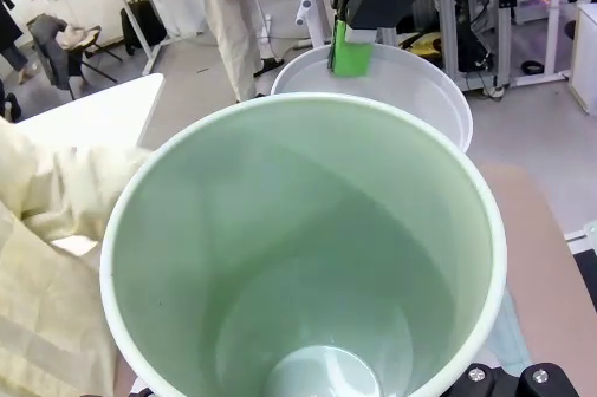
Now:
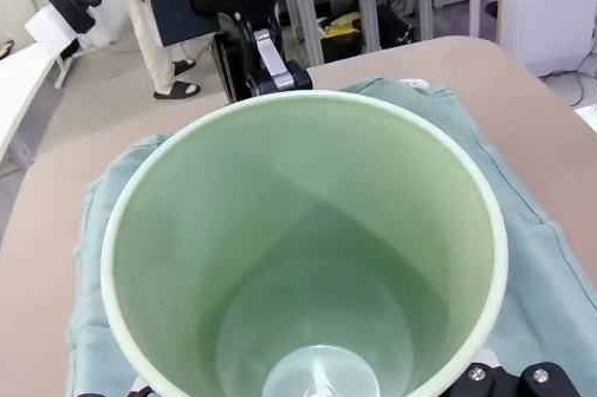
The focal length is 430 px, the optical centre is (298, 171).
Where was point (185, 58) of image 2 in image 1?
[272, 56]
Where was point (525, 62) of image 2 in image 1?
[595, 96]
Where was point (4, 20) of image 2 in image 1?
[91, 7]
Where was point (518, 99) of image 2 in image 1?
[532, 246]
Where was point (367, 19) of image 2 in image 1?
[446, 41]
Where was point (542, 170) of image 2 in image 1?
[526, 320]
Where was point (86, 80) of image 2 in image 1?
[173, 71]
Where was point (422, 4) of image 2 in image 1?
[500, 33]
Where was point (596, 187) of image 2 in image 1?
[563, 339]
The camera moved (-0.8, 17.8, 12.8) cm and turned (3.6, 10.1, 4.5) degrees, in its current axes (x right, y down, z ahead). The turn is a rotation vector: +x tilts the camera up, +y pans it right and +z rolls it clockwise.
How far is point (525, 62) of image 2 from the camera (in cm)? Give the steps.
In image 1: (595, 96)
Lens distortion: too large to triangulate
Depth ≈ 182.7 cm
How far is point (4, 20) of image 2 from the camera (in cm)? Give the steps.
In image 1: (91, 7)
Lens distortion: too large to triangulate
Depth ≈ 286.3 cm
